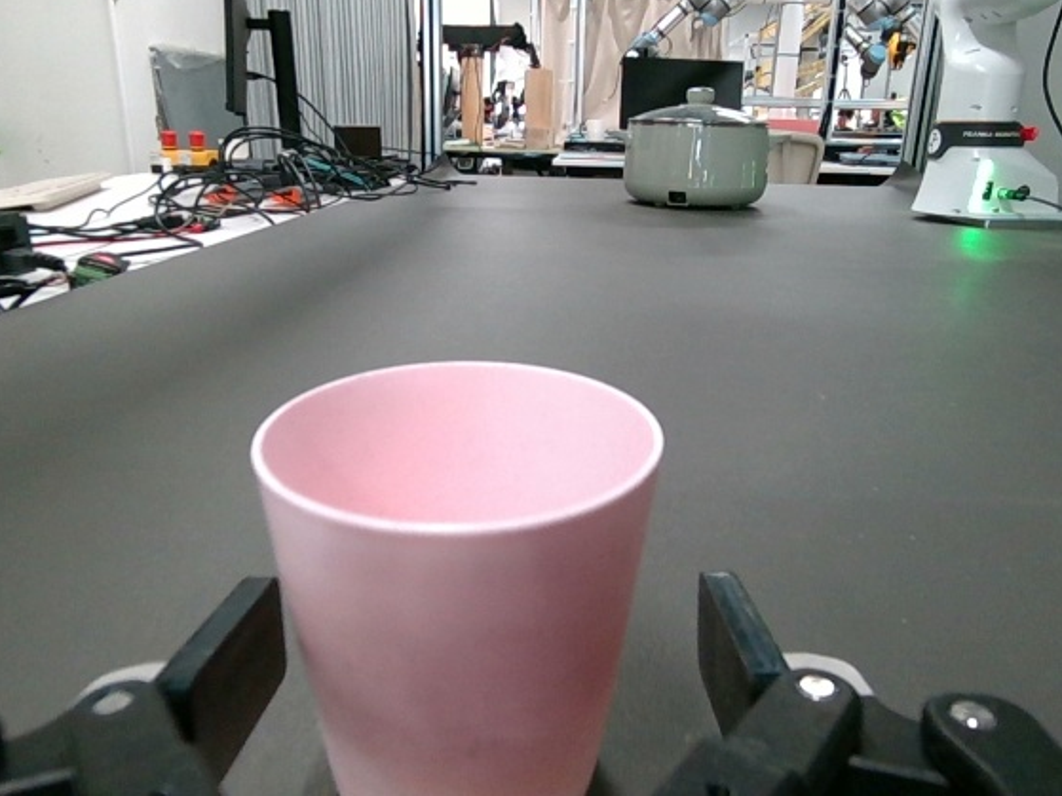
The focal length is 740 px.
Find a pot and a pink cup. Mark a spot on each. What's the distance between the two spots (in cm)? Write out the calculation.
Pot: at (694, 154), depth ≈ 118.2 cm
Pink cup: at (456, 506), depth ≈ 17.1 cm
Difference across the image ≈ 43.7 cm
Depth difference = 118.2 − 17.1 = 101.1 cm
Straight-line distance = √(difference across the image² + depth difference²) = √(43.7² + 101.1²) = 110.1 cm
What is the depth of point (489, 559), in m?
0.104
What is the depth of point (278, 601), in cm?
14.8
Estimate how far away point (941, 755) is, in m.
0.096
